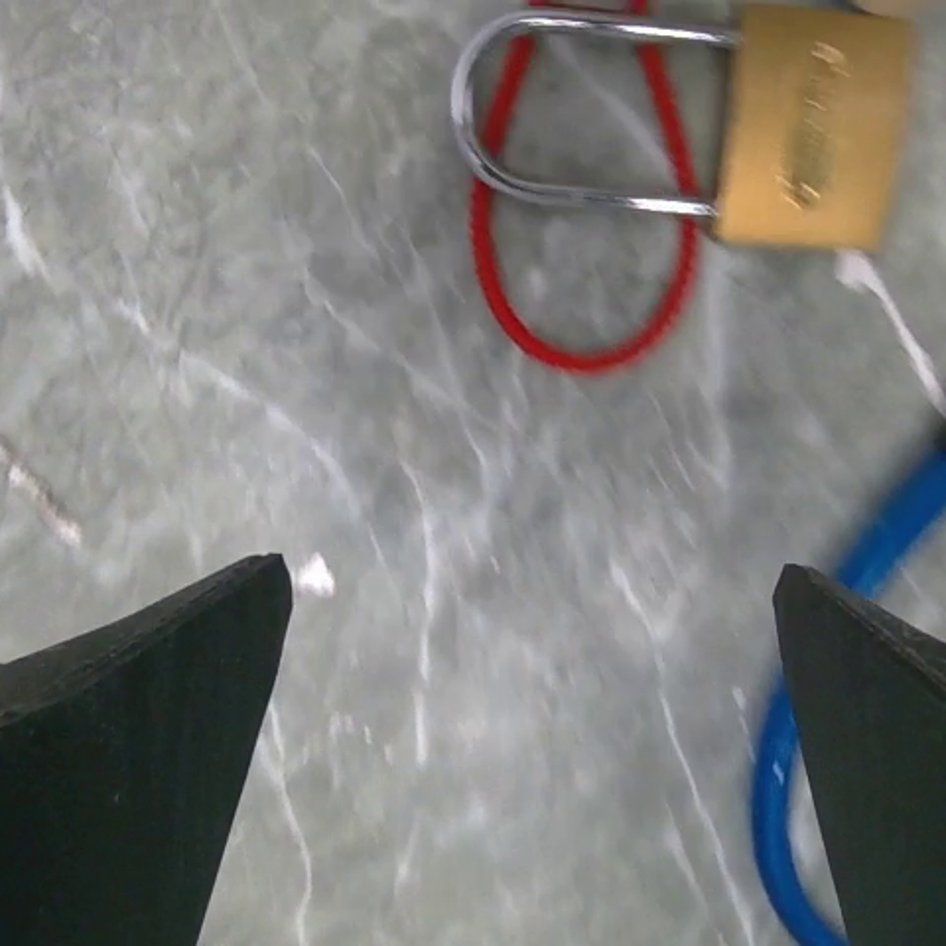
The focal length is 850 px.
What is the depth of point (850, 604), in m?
0.118
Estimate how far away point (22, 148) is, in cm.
21.1
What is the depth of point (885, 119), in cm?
21.1
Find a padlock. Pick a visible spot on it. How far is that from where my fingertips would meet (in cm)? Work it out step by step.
Where the fingertips would meet: pixel (530, 578), depth ≈ 14.9 cm
Padlock: pixel (820, 64), depth ≈ 20.5 cm
Forward = object depth − fingertip depth = 20.5 − 14.9 = 5.6 cm
Right of the fingertips ≈ 6.8 cm
Down from the fingertips ≈ -11.8 cm
Total distance = √(forward² + right² + down²) = √(5.6² + 6.8² + (-11.8)²) = 14.7 cm
